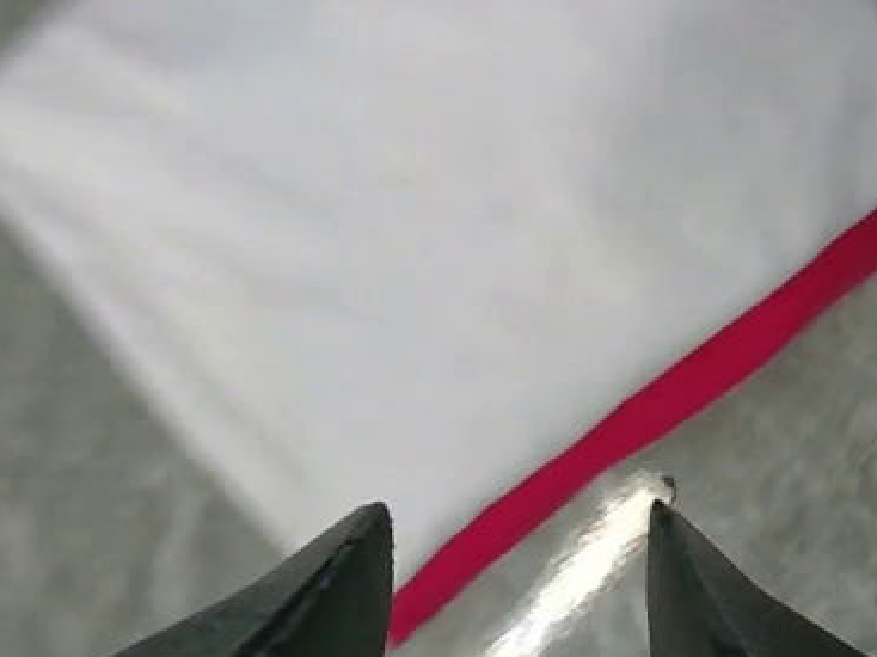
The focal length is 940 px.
Estimate the straight-line distance from the gripper tips to the white cloth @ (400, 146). Answer in a sentence.
=> Distance from the claw tips to the white cloth is estimated at 0.159 meters.
